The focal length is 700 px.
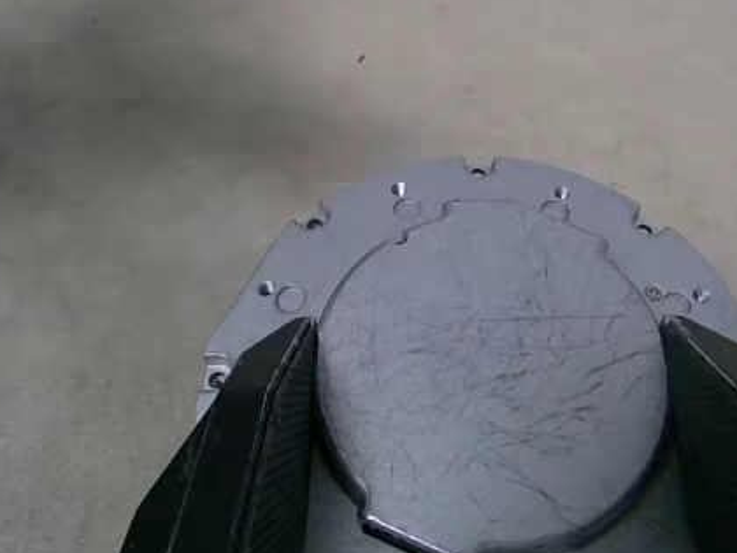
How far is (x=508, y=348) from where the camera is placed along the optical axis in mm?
98

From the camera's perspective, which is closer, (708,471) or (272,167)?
(708,471)

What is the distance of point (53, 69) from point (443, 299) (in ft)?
0.454

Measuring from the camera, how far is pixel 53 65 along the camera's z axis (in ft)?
0.612

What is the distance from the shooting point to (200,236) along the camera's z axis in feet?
0.513

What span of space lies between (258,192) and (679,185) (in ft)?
0.326

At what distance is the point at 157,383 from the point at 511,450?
7.7cm

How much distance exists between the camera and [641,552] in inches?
3.39

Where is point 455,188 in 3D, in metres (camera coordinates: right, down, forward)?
(0.015, -0.015, 0.118)

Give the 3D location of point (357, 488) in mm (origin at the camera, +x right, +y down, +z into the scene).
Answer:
(-1, 27, 90)

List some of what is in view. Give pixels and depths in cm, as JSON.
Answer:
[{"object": "lid", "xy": [479, 362], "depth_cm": 9.7}]

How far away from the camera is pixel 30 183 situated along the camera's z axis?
0.550 ft

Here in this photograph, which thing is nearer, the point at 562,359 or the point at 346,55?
the point at 562,359

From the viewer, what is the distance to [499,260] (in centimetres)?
10.6

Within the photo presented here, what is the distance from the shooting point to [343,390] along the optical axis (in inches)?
3.82

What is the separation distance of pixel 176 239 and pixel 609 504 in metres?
0.107

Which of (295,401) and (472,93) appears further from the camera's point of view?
(472,93)

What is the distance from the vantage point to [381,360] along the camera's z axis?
99 millimetres
